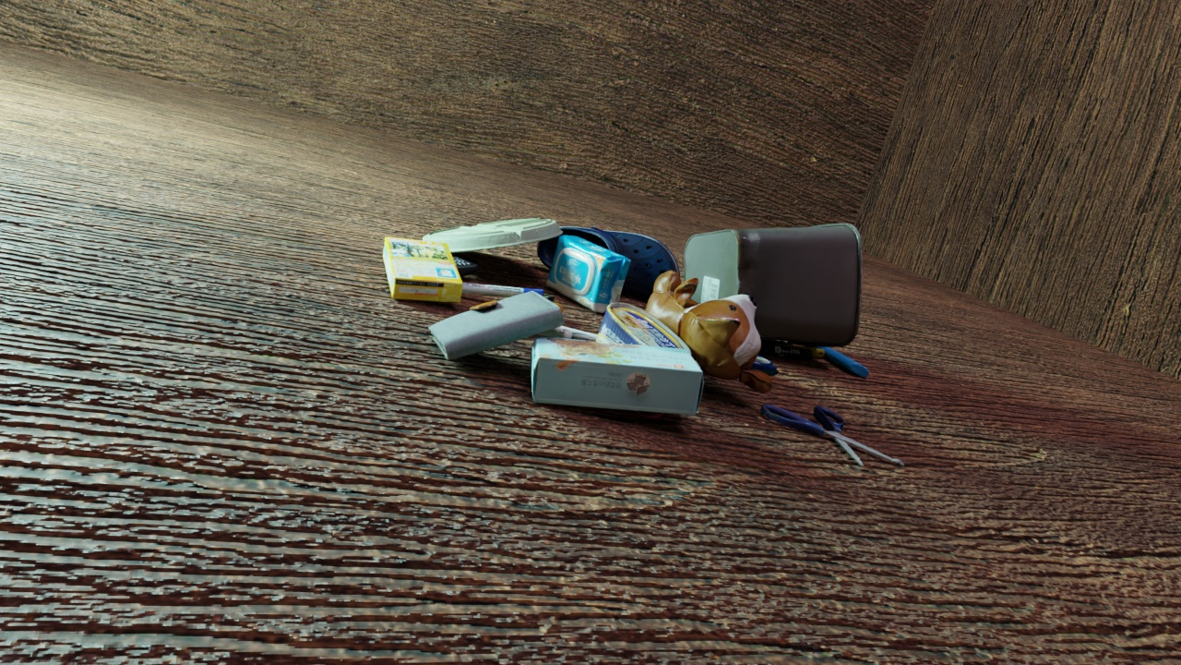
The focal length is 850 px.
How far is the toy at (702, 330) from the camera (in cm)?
106.8
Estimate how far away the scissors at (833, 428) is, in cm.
100.1
